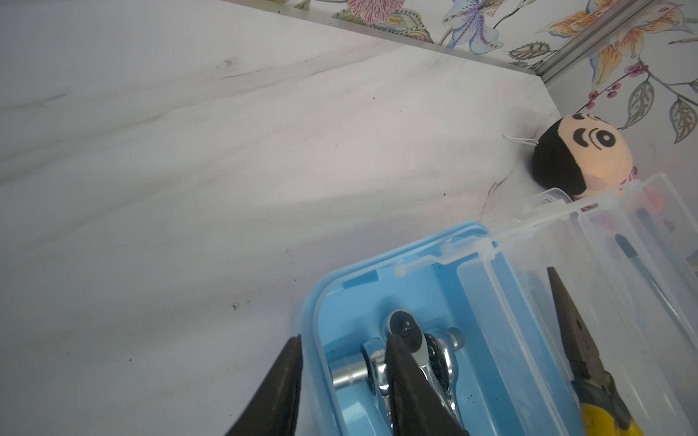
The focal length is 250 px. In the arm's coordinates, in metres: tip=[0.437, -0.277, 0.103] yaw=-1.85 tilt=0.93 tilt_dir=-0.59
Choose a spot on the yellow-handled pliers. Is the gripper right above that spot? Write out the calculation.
Yellow-handled pliers: pixel (607, 418)
Going straight down, the gripper lands at: (324, 348)
Gap right in the picture ≈ 0.168 m
Gap up in the picture ≈ -0.039 m
Picture right, in the arm's axes = (cos(yaw), sin(yaw)) = (cos(-1.85), sin(-1.85)) = (-0.276, -0.961)
Picture up, in the arm's axes = (-sin(yaw), cos(yaw)) = (0.961, -0.276)
Move = gap right × picture right + gap up × picture up = 0.168 × (-0.276, -0.961) + (-0.039) × (0.961, -0.276) = (-0.084, -0.151) m
New position = tip + move = (0.437, -0.277) + (-0.084, -0.151) = (0.353, -0.428) m
Length of the move = √((-0.084)² + (-0.151)²) = 0.173 m
Lined up (within 0.02 m)? 0.173 ≥ 0.02, so no
